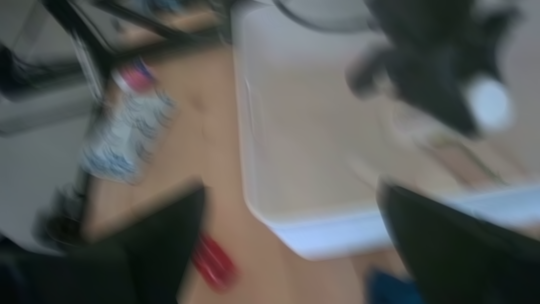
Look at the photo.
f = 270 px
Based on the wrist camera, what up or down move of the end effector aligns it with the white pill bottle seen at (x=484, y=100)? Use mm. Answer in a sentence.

Move 12 mm up.

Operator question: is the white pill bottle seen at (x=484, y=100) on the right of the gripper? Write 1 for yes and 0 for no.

1

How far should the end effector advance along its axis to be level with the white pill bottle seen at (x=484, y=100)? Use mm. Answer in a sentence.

That'd be 138 mm.

